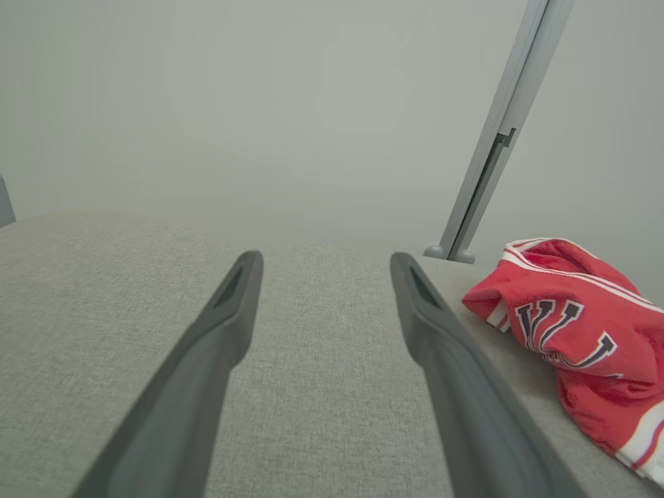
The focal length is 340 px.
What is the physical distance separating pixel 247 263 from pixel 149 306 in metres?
0.22

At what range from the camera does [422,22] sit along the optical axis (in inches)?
20.78

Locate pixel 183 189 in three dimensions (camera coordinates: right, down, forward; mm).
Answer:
(-307, -123, 699)

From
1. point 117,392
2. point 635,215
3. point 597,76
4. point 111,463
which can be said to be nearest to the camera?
point 111,463

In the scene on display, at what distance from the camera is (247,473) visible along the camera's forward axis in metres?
0.18

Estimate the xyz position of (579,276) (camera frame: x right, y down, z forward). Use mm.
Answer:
(203, 23, 271)

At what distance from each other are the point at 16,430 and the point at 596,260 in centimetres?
42.7

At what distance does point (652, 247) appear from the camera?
27.37 inches

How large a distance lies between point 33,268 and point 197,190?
425 millimetres

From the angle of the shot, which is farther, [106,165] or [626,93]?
[106,165]

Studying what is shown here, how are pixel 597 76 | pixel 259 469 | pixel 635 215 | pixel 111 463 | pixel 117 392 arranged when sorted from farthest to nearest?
pixel 635 215 → pixel 597 76 → pixel 117 392 → pixel 259 469 → pixel 111 463

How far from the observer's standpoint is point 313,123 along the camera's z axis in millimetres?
618

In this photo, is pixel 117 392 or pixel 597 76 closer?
pixel 117 392

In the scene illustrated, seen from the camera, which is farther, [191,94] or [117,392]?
[191,94]

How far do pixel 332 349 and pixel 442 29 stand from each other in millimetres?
543

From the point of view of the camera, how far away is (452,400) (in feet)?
0.21

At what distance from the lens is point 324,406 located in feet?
0.71

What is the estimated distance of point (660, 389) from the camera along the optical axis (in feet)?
0.73

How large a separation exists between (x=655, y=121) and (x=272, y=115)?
696 mm

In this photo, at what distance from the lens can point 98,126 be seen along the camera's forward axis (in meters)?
0.65

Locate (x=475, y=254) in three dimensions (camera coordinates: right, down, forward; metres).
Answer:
(0.314, 0.011, 0.737)

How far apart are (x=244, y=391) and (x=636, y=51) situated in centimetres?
76.5

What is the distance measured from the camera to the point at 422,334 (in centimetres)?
7.8
